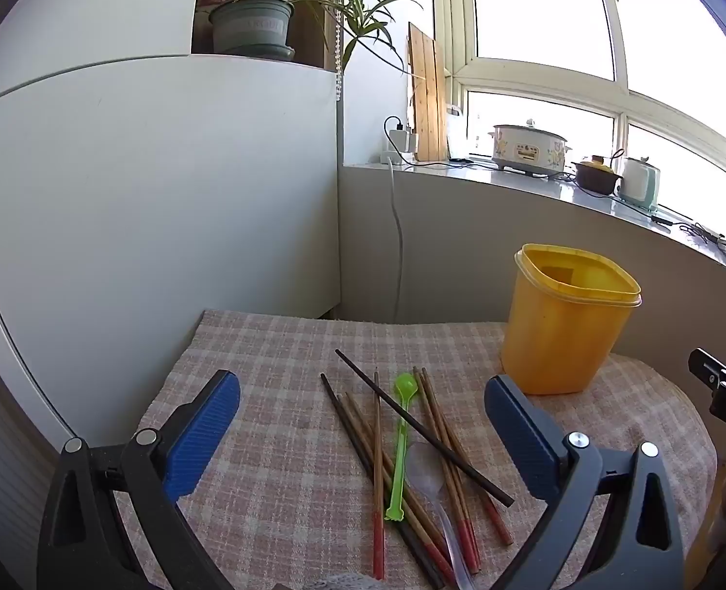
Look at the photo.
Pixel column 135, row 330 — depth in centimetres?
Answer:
Seen from the camera, pixel column 135, row 330 lies at a depth of 29.6 cm.
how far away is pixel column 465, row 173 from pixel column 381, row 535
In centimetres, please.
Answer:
A straight line from pixel column 381, row 535 to pixel column 465, row 173 would be 58.1 cm long.
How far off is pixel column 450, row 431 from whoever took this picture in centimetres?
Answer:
Seen from the camera, pixel column 450, row 431 lies at a depth of 24.5 cm.
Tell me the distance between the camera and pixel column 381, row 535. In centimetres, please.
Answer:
The camera's distance to pixel column 381, row 535 comes out to 15.9 cm.
